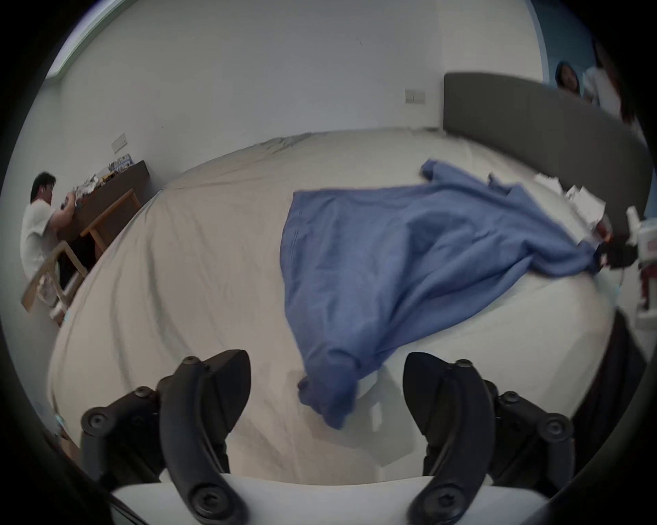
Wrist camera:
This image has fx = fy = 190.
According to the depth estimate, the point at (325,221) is 0.280 metres from the camera.
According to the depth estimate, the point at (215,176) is 0.642 metres from the camera.
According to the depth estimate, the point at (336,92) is 0.905 metres from the camera.
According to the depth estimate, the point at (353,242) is 0.236 metres from the camera.
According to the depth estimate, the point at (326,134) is 0.948 metres from the camera.
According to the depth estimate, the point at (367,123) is 1.077 metres from the camera.
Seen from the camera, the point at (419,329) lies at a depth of 0.157 metres.
